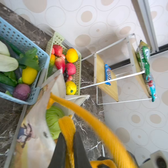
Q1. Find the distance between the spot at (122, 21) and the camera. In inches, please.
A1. 21.3 inches

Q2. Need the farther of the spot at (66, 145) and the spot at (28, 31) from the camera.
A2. The spot at (28, 31)

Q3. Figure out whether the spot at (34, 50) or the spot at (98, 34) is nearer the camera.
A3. The spot at (34, 50)

